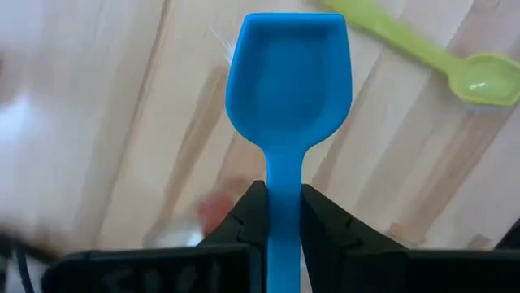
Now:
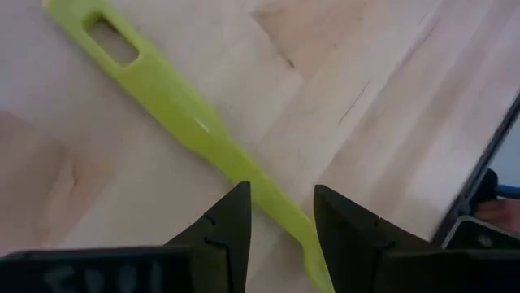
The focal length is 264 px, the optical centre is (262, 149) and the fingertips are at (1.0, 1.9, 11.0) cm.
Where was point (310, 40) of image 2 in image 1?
out of view
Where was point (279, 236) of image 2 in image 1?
[430, 74]
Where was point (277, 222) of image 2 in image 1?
[426, 59]
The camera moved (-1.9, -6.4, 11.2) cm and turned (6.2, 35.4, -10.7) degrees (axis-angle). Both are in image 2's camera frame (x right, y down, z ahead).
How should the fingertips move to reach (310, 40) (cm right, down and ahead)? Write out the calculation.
In image 1: out of view, so can't triangulate
Depth ~ 14.0 cm
Right of the camera = (x - centre x) * depth / focal length = (310 - 262) * 14.0 / 264 = 2.5 cm
Down from the camera = (y - centre y) * depth / focal length = (40 - 149) * 14.0 / 264 = -5.8 cm
From the fingertips = (right, down, depth) - fingertips = (2.5, -5.8, 14.0) - (1.0, 1.9, 11.0) = (1.5, -7.7, 3.0) cm
Between the fingers? no
